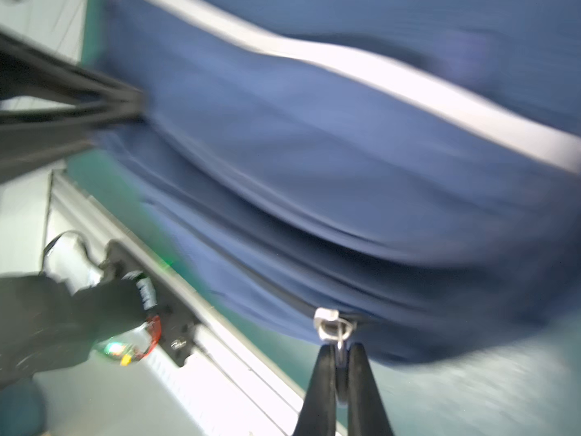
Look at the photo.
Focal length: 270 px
* **camera-nearest of pixel (253, 52) and pixel (263, 383):** pixel (253, 52)
* **range to pixel (328, 359) (centimeters):** 8.4
* **distance between pixel (194, 16) and pixel (328, 359) (centimeters):** 14.0
* **depth gap pixel (50, 299) vs pixel (175, 53) (centimeters):** 18.1
* **depth to pixel (325, 85) (centimeters):** 9.5
* **depth reading for pixel (194, 16) (centimeters):** 12.6
